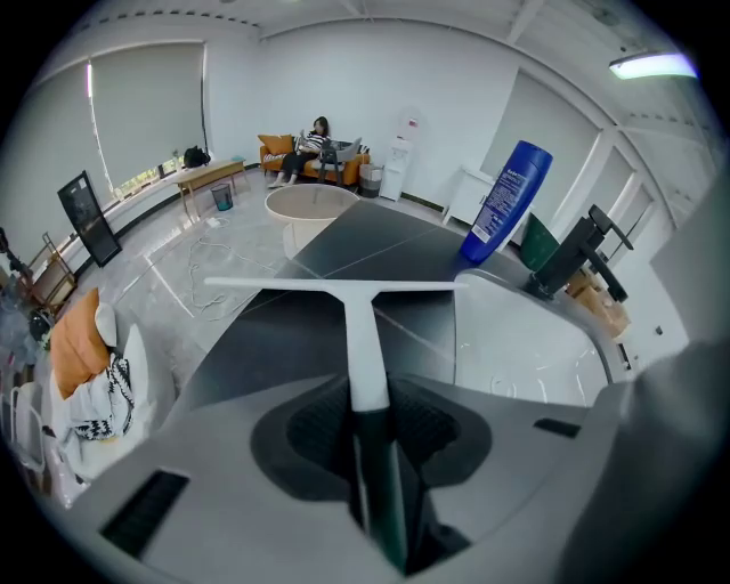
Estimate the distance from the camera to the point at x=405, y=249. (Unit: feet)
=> 0.8
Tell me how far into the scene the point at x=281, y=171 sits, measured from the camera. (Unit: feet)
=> 6.5
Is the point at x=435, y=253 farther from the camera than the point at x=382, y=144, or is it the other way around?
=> point at x=382, y=144
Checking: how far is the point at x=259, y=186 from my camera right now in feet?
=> 6.6
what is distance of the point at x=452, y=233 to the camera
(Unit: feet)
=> 0.9
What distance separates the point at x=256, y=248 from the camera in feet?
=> 4.0
